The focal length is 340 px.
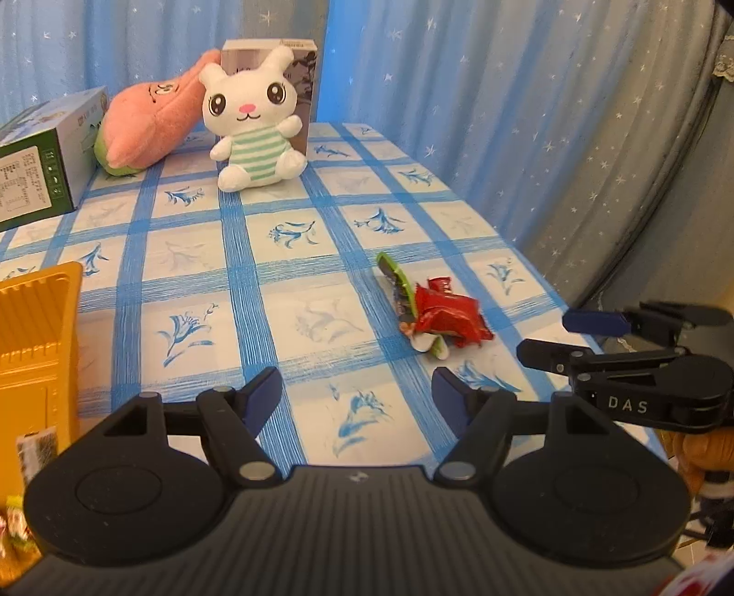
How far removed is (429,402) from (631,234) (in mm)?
1147

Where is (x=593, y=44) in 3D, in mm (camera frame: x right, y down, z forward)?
(614, -641, 552)

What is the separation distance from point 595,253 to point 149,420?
4.334 ft

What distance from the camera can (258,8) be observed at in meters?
0.441

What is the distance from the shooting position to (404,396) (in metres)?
0.264

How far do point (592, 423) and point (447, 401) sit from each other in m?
0.058

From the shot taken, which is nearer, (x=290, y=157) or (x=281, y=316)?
(x=281, y=316)

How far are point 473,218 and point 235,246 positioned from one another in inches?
12.81

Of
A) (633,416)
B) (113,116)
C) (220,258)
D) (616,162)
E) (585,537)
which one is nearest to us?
(585,537)

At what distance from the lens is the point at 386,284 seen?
0.348 m

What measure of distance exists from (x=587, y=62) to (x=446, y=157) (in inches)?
20.09

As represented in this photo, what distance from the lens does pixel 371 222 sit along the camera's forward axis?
1.360 ft

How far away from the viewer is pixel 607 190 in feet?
2.871

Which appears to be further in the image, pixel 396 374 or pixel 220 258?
pixel 220 258

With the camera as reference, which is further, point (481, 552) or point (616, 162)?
point (616, 162)

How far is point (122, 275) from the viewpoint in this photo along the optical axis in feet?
0.956

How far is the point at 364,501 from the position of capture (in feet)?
0.172

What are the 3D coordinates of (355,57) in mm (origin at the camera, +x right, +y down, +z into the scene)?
(-5, -494, 605)

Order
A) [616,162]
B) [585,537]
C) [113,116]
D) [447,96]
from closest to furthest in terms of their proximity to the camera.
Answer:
[585,537], [113,116], [447,96], [616,162]

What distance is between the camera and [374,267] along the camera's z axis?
0.361 metres

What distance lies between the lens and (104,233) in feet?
1.073

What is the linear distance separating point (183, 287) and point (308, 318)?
0.410ft

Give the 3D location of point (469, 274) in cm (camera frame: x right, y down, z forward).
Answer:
(12.9, -1.8, 38.1)
